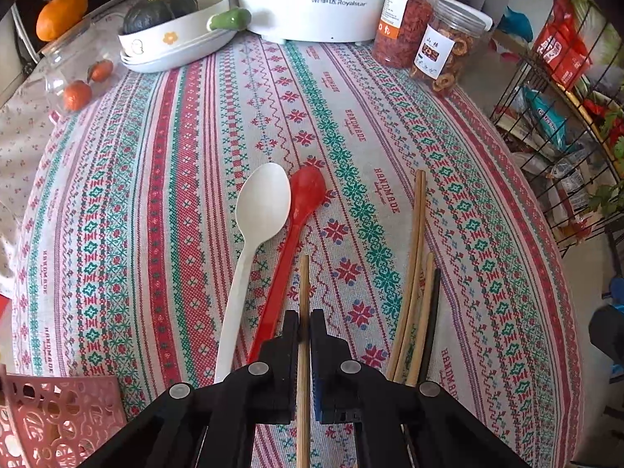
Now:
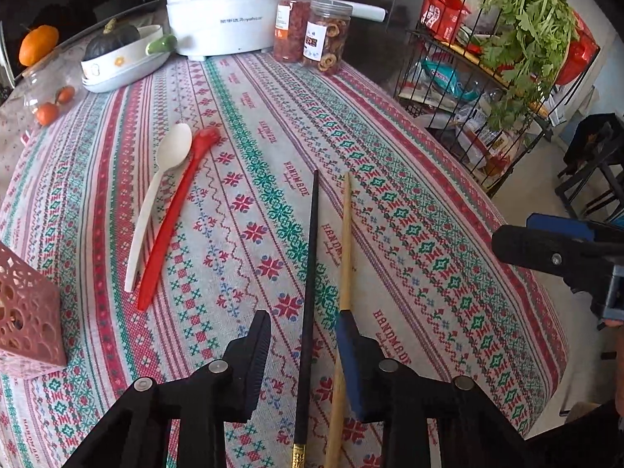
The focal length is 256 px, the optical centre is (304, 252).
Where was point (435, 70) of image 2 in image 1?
[543, 112]
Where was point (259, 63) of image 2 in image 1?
[358, 62]
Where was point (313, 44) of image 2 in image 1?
[433, 57]
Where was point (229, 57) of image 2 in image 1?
[318, 46]
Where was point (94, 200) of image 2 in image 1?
[145, 263]
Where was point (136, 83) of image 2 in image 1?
[193, 66]
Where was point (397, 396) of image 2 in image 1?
on the gripper
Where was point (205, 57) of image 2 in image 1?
[285, 41]
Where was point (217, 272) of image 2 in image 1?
hidden
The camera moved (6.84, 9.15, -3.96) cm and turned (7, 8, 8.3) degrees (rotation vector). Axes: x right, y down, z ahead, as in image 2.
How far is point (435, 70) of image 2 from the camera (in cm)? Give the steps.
In image 1: (543, 112)
Lens distortion: too large to triangulate
Depth ≈ 33.5 cm
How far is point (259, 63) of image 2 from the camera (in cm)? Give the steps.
In image 1: (358, 62)
Lens distortion: too large to triangulate
Depth ≈ 31.7 cm
